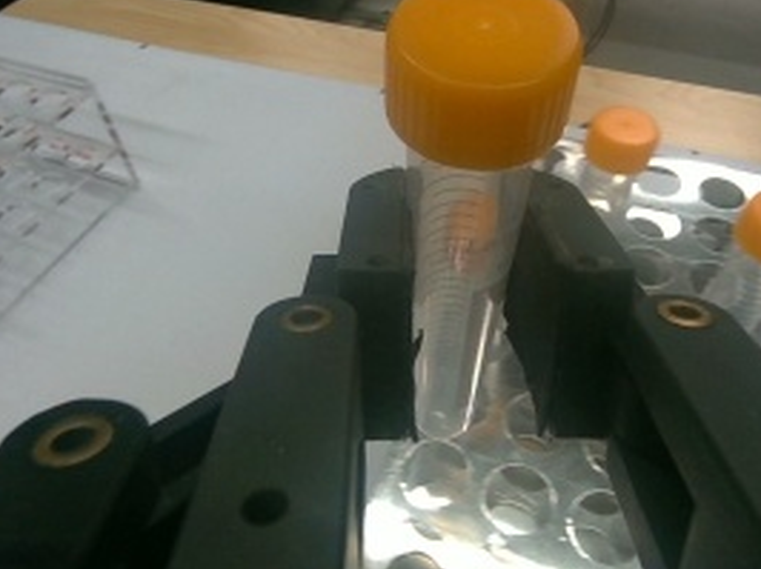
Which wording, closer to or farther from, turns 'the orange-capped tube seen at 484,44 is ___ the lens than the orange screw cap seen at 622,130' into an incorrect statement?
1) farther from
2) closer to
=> 1) farther from
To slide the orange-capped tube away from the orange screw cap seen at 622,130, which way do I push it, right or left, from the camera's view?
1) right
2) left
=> 2) left
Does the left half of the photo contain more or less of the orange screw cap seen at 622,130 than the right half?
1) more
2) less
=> 2) less
